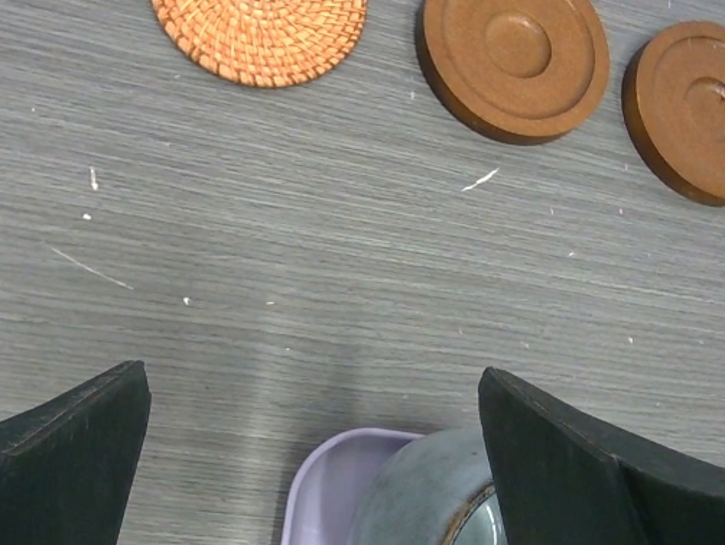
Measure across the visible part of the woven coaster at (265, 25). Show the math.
True span: about 9.7 cm
Opposite edges: (162, 25), (361, 25)
Apparent span = 361 - 162 = 199 px
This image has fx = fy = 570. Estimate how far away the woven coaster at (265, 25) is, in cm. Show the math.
Depth = focal length * true span / apparent span = 570 * 9.7 / 199 = 27.8 cm
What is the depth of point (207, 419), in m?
0.239
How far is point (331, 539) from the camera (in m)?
0.237
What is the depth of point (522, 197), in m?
0.292
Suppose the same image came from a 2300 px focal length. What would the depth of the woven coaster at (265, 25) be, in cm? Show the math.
Depth = focal length * true span / apparent span = 2300 * 9.7 / 199 = 112.1 cm
